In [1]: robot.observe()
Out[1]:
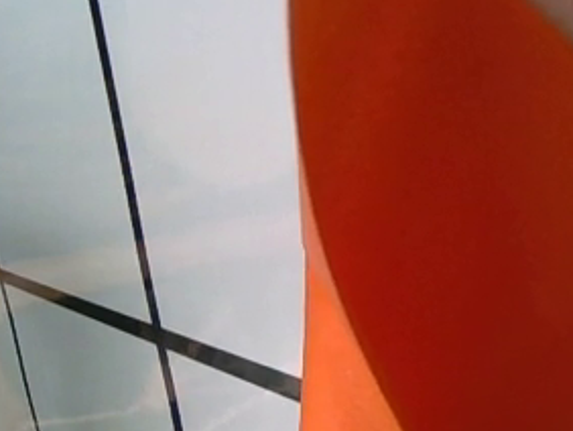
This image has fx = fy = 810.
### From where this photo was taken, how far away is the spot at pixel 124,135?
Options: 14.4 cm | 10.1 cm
14.4 cm

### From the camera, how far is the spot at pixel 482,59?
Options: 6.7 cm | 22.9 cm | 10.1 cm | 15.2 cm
6.7 cm

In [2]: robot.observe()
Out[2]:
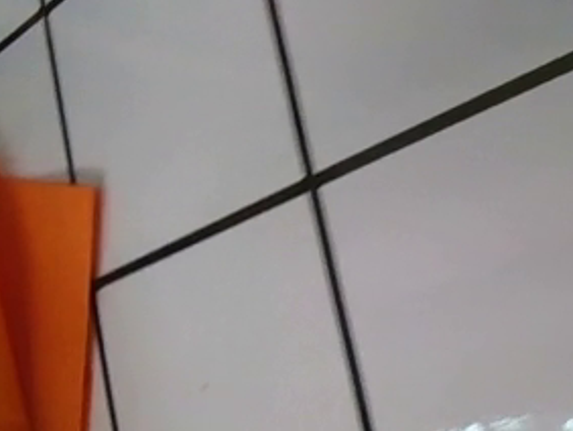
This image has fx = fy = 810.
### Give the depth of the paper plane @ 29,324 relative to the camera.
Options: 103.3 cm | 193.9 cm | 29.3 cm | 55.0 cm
29.3 cm

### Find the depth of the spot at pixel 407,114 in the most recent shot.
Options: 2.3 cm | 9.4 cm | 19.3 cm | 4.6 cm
19.3 cm

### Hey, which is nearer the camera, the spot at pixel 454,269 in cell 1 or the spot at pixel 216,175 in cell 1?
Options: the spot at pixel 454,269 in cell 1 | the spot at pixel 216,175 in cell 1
the spot at pixel 454,269 in cell 1

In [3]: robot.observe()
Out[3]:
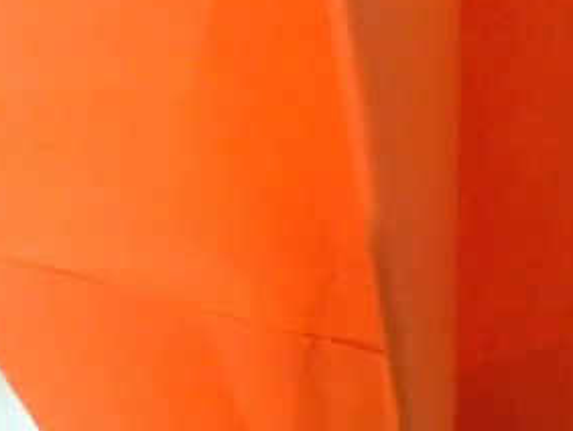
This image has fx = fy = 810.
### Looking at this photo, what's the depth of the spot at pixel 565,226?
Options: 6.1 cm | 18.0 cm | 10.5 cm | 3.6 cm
10.5 cm

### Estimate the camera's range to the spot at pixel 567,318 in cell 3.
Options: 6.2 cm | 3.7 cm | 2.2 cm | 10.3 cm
10.3 cm

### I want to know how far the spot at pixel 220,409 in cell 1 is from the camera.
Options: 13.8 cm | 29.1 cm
13.8 cm

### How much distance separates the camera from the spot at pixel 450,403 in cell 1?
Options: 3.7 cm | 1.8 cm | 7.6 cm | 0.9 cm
7.6 cm

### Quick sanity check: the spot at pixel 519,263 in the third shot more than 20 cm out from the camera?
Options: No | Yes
No

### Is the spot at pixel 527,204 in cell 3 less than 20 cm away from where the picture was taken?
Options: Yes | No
Yes

